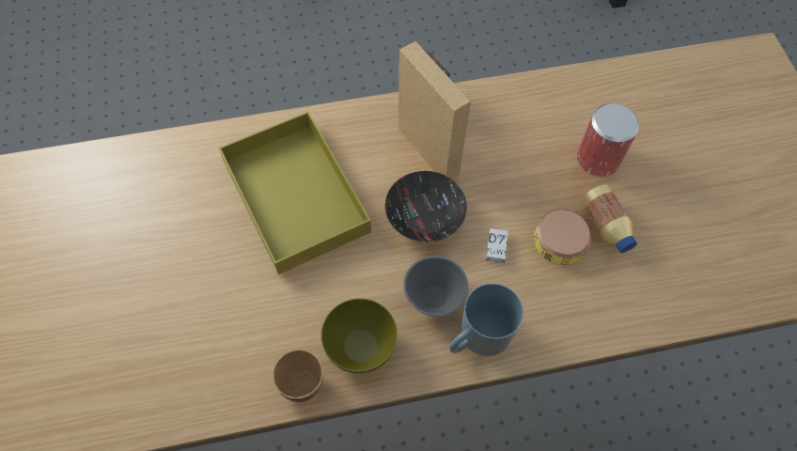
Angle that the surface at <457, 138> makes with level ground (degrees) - 90 deg
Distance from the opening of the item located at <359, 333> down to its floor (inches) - 2.1 inches
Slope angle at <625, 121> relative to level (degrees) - 0 deg
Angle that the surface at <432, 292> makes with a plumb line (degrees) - 90 deg
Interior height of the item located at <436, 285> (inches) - 1.7 inches
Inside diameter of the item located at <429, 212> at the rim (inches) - 5.0 inches
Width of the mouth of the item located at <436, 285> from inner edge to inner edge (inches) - 3.5 inches
